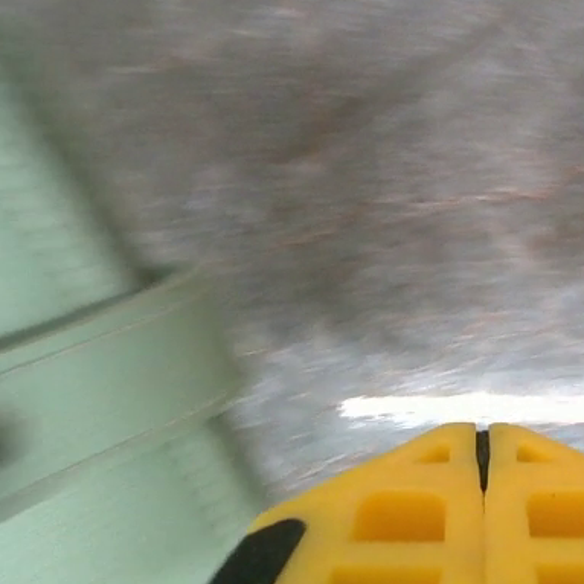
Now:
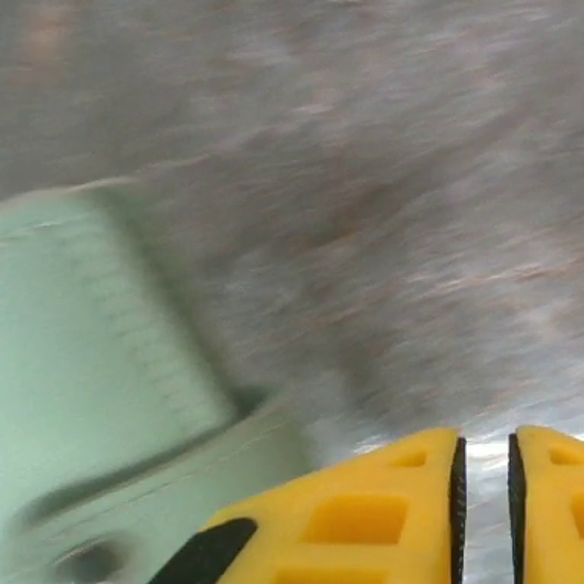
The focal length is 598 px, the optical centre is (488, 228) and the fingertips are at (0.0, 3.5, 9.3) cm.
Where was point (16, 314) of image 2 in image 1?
out of view
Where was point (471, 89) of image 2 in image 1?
out of view
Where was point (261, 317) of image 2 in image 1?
[226, 238]
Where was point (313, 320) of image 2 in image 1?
[279, 242]
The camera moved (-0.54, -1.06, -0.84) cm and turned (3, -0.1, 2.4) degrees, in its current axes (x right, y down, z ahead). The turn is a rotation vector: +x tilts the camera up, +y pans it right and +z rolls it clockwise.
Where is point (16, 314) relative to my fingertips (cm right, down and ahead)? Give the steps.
In image 1: out of view, so can't triangulate
Depth ≈ 7.6 cm
Right of the camera = (x - centre x) * depth / focal length = (16 - 488) * 7.6 / 598 = -6.0 cm
Down from the camera = (y - centre y) * depth / focal length = (314 - 228) * 7.6 / 598 = 1.1 cm
Offset = (right, down, depth) - fingertips = (-6.0, 1.1, 7.6) - (0.0, 3.5, 9.3) = (-6.0, -2.4, -1.7) cm
Would closing now pinch that exact spot? no
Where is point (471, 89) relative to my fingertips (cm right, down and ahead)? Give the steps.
In image 1: out of view, so can't triangulate
Depth ≈ 13.4 cm
Right of the camera = (x - centre x) * depth / focal length = (471 - 488) * 13.4 / 598 = -0.4 cm
Down from the camera = (y - centre y) * depth / focal length = (89 - 228) * 13.4 / 598 = -3.1 cm
Offset = (right, down, depth) - fingertips = (-0.4, -3.1, 13.4) - (0.0, 3.5, 9.3) = (-0.4, -6.6, 4.1) cm
Would closing now pinch that exact spot? no
